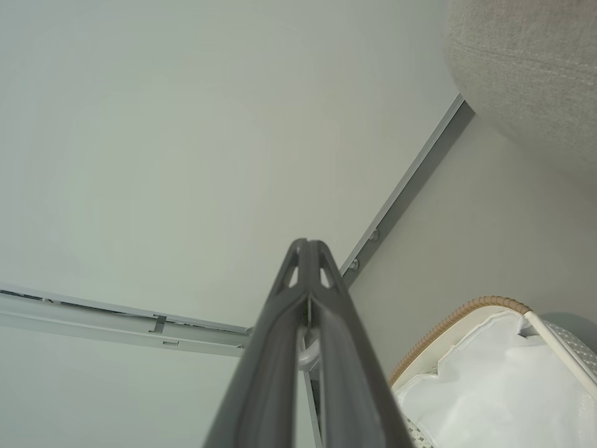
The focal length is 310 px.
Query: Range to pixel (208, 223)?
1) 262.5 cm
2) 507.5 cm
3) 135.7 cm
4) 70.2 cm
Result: 4
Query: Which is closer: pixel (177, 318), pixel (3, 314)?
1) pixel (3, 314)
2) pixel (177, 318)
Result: 1
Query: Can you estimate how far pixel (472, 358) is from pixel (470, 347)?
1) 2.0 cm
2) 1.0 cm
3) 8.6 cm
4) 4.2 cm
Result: 1
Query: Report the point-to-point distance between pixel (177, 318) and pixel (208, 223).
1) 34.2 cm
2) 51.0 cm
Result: 1
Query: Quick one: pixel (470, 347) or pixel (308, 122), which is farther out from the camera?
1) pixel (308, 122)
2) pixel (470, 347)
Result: 1
